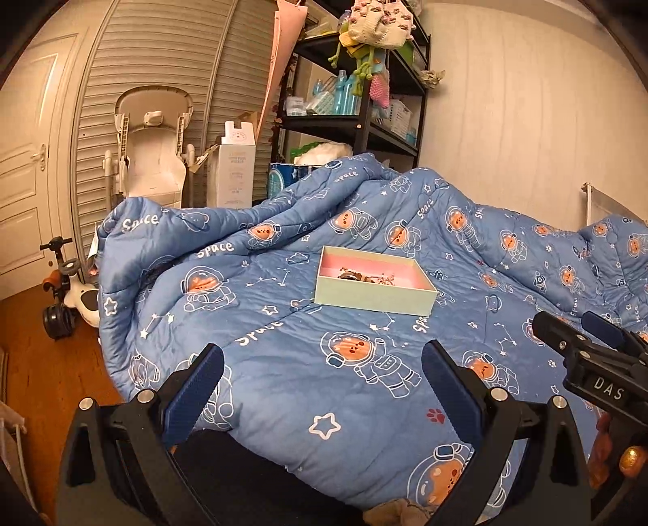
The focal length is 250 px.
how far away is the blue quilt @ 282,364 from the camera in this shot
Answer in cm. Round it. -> 25 centimetres
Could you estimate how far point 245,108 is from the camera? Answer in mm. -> 1464 millimetres
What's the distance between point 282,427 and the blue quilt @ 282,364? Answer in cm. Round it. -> 8 centimetres
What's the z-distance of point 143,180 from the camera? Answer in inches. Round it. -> 40 inches
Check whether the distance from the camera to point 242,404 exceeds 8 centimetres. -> yes
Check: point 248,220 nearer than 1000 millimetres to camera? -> yes
